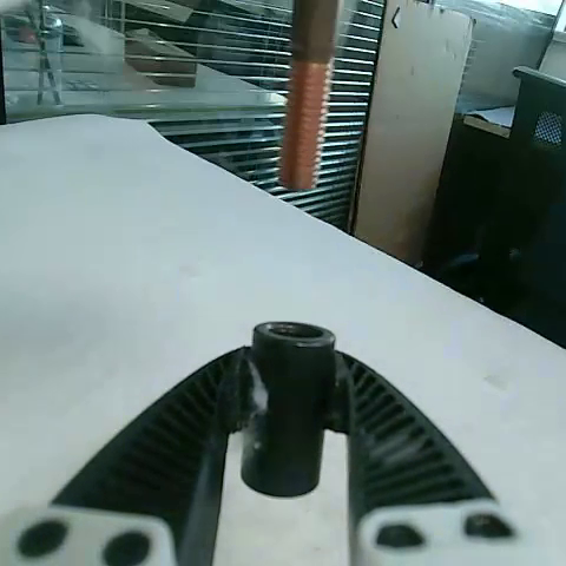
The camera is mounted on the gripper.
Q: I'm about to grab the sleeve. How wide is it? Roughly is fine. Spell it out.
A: Nineteen millimetres.
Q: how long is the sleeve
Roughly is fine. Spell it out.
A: Forty-one millimetres.
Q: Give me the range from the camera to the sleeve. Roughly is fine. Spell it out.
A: One hundred twenty millimetres.
